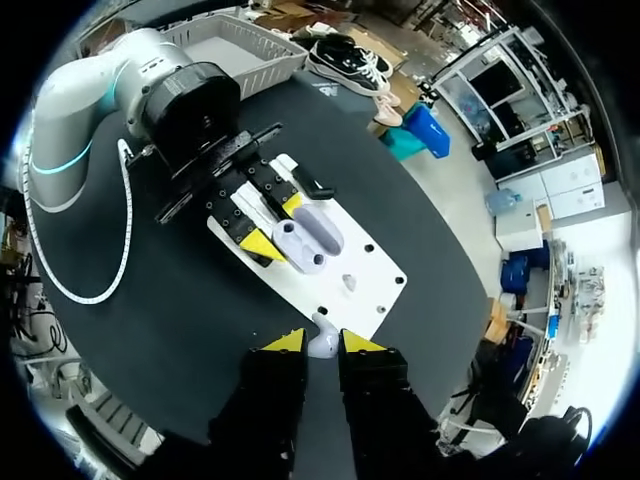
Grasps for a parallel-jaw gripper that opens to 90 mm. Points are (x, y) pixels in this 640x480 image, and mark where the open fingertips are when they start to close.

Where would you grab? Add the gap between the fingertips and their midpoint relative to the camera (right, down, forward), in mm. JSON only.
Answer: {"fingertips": [[338, 296], [350, 265]], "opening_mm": 49, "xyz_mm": [29, 43, 300]}

